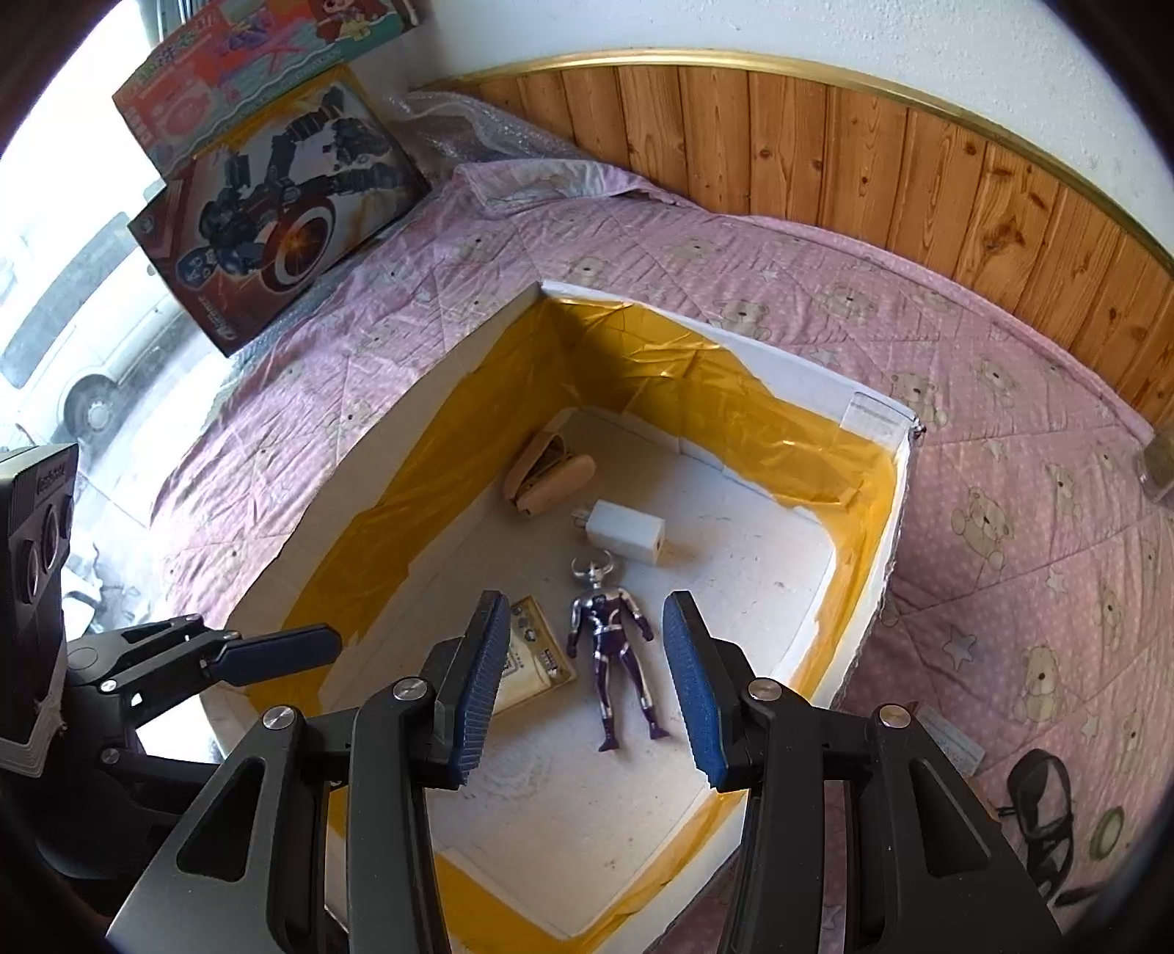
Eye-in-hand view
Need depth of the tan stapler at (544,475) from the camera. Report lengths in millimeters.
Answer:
299
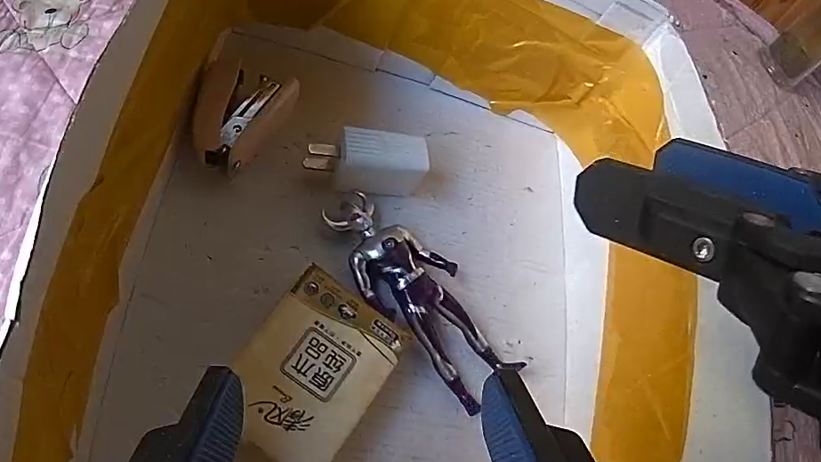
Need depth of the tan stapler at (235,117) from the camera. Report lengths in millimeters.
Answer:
252
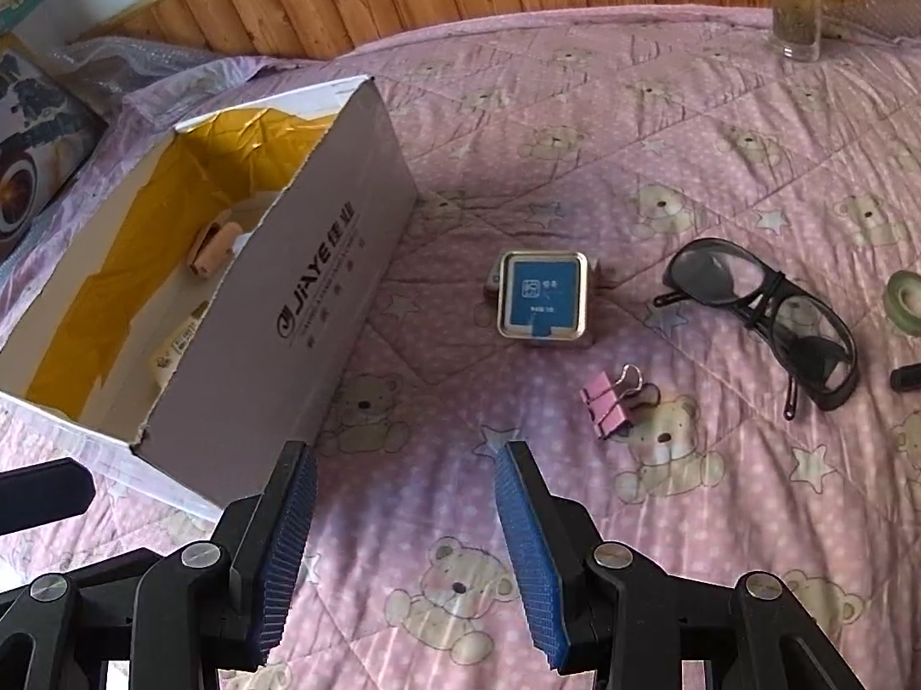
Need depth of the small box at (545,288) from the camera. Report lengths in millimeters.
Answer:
268
